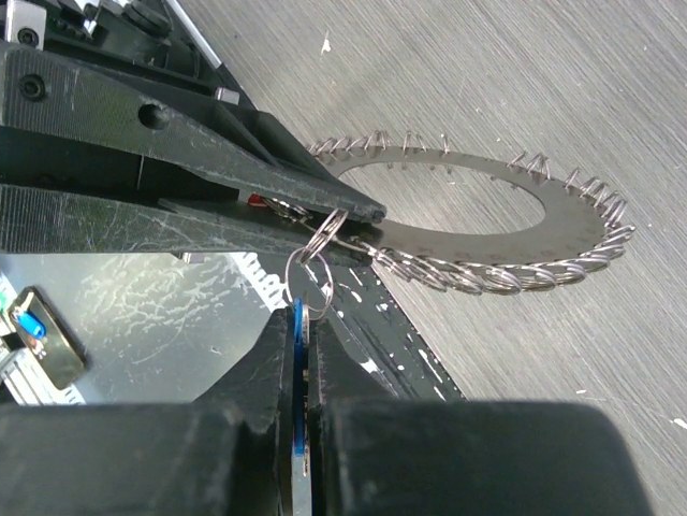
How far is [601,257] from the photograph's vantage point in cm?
16.5

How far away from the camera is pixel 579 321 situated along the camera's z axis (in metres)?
0.449

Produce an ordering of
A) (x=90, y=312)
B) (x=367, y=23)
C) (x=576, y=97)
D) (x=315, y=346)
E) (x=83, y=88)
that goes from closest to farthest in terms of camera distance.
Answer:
(x=315, y=346) < (x=83, y=88) < (x=576, y=97) < (x=367, y=23) < (x=90, y=312)

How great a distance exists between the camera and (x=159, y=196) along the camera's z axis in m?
0.163

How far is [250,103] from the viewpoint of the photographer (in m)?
0.510

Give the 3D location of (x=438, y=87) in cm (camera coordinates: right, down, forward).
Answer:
(9.1, -16.4, 45.6)

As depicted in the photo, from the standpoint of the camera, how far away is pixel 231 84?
51.0 cm

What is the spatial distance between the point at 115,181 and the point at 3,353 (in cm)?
68.2

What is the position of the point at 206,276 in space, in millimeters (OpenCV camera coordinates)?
(-167, 23, 555)

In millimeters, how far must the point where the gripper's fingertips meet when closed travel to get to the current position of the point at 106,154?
87

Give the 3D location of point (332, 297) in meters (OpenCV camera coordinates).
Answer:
(-0.013, 0.043, 0.508)

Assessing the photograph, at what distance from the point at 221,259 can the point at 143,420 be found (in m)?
0.530

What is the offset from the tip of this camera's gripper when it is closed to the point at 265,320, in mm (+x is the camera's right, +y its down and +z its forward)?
(-79, 54, 393)

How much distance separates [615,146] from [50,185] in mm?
439

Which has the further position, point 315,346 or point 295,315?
point 295,315

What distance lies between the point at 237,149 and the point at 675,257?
0.424 m

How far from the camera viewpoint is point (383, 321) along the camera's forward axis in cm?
50.3

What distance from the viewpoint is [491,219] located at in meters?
0.459

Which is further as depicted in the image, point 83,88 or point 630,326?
point 630,326

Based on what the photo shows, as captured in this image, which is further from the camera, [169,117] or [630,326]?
[630,326]

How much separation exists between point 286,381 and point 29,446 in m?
0.058

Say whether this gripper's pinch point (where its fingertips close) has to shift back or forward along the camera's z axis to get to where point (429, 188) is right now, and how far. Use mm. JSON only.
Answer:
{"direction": "forward", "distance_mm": 322}

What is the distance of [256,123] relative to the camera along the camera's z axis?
196 millimetres

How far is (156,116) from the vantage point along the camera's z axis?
0.143 metres

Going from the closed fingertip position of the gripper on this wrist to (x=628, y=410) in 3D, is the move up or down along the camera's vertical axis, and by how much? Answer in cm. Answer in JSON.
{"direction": "down", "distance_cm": 12.2}

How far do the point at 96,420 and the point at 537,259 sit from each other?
0.150 meters

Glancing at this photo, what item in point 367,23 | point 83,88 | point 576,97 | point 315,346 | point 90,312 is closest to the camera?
point 315,346
